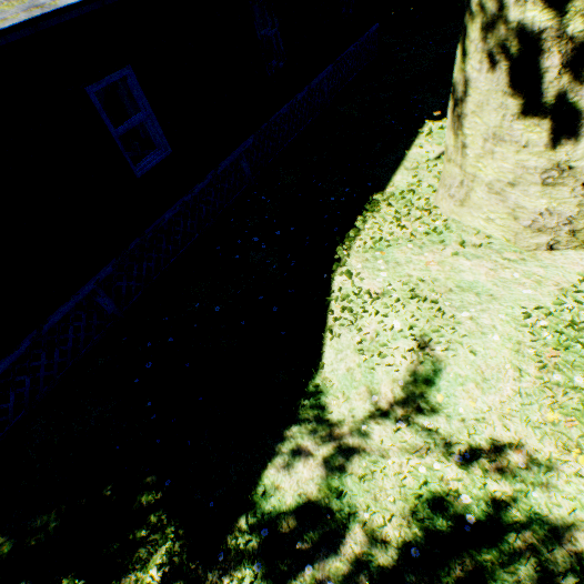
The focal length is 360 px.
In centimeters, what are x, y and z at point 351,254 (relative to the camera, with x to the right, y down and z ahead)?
(95, -60, 588)

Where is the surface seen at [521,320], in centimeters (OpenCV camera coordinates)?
(267, 34, 430)

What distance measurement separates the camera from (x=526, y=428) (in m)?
3.76

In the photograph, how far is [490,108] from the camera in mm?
4767

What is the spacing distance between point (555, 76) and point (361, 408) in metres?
4.39

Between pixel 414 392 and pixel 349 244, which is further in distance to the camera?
pixel 349 244

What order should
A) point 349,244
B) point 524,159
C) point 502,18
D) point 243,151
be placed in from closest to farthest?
point 502,18, point 524,159, point 349,244, point 243,151

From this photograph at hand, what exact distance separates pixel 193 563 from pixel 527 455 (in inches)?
143

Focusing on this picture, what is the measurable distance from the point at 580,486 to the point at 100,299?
283 inches

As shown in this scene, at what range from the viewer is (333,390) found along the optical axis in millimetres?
4744

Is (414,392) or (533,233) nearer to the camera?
(414,392)

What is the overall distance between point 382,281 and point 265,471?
302 cm

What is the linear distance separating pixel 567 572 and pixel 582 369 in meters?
1.82

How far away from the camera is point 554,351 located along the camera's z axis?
3888 mm

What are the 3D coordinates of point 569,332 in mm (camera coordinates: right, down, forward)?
(2962, 443, 3969)

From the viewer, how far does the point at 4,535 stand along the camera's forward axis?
4359 millimetres

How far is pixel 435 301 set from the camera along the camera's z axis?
4715 millimetres

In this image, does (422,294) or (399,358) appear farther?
(422,294)

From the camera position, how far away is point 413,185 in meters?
6.84

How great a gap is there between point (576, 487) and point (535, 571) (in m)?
0.89

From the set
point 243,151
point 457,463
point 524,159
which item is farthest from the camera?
point 243,151

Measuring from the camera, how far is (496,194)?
5.19 m

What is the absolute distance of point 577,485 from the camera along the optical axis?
3451 millimetres
